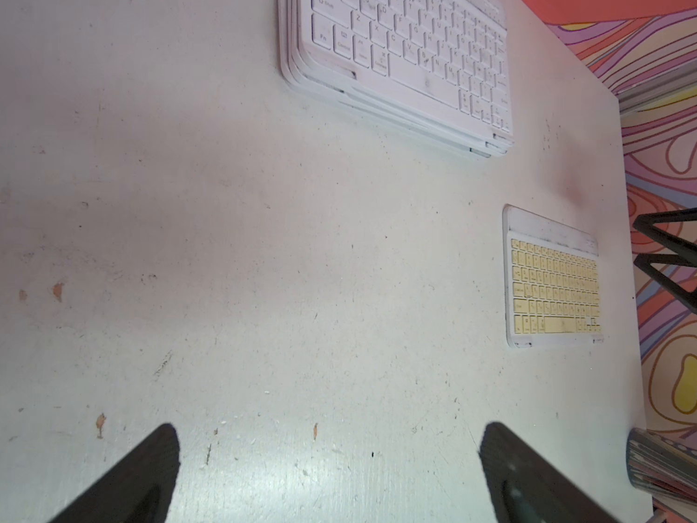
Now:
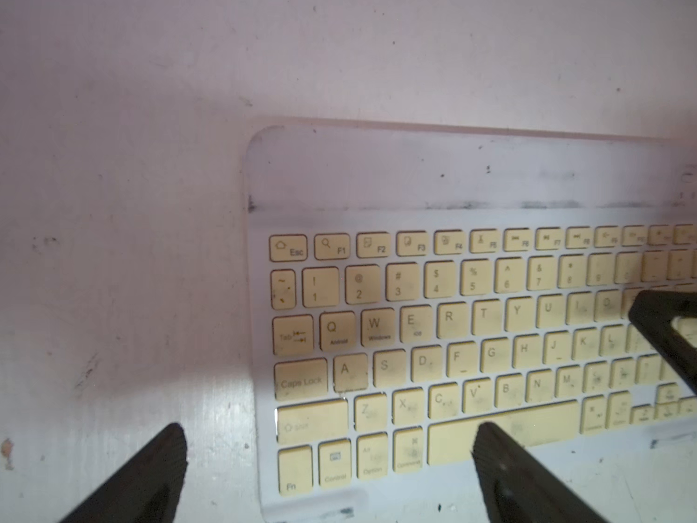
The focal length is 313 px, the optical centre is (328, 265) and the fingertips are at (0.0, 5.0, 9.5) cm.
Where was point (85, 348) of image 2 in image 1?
[164, 346]
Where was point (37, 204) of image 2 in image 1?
[148, 254]
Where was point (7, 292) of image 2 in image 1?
[120, 309]
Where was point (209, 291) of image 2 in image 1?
[242, 310]
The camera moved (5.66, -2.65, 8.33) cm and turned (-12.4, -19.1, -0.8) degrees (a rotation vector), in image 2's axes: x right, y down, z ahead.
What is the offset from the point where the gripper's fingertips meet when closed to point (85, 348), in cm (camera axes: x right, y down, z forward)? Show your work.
In image 1: (164, 346)
Lens distortion: small
Corrected for the turn = (164, 346) rotated by (12.4, 19.1, 0.8) degrees = (283, 270)
Disparity in x = 283 - 85 = 198 px
Pixels from centre = 283 - 328 = -45 px
Depth = (focal length * move right - pixels from centre * move ahead) / disparity = (313 * 5.66 - (-45) * 8.33) / 198 = (1771.58 - (-374.85)) / 198 = 2146.43 / 198 = 10.8 cm
Right of the camera ≈ -8.4 cm
Down from the camera ≈ 2.7 cm
Offset = (right, down, depth) - fingertips = (-8.4, 2.7, 10.8) - (0.0, 5.0, 9.5) = (-8.4, -2.3, 1.3) cm
Between the fingers? no
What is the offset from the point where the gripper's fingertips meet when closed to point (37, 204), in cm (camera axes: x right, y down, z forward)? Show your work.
In image 1: (148, 254)
Lens distortion: small
Corrected for the turn = (148, 254) rotated by (12.4, 19.1, 0.8) degrees = (266, 188)
Disparity in x = 266 - 37 = 229 px
Pixels from centre = 266 - 328 = -62 px
Depth = (focal length * move right - pixels from centre * move ahead) / disparity = (313 * 5.66 - (-62) * 8.33) / 229 = (1771.58 - (-516.46)) / 229 = 2288.04 / 229 = 10.0 cm
Right of the camera = (x - centre x) * depth / focal length = (37 - 328) * 10.0 / 313 = -9.3 cm
Down from the camera = (y - centre y) * depth / focal length = (204 - 265) * 10.0 / 313 = -1.9 cm
Offset = (right, down, depth) - fingertips = (-9.3, -1.9, 10.0) - (0.0, 5.0, 9.5) = (-9.3, -6.9, 0.5) cm
Between the fingers? no
